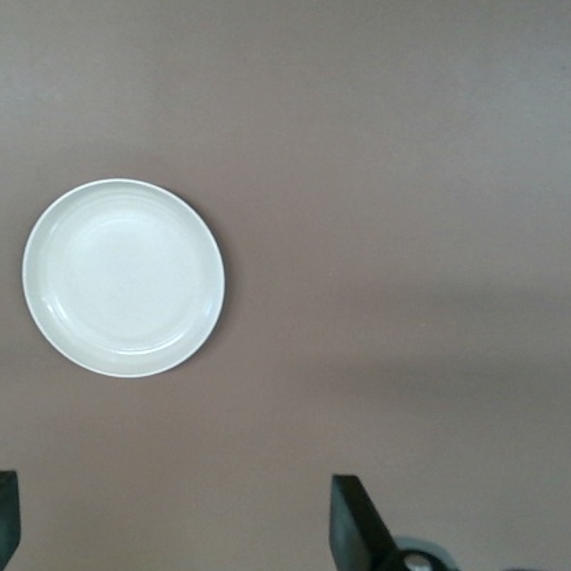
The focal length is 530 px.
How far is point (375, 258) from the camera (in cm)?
52.8
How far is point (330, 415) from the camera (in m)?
0.569
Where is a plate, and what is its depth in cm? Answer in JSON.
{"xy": [121, 264], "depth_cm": 53.8}
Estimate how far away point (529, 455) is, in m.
0.568
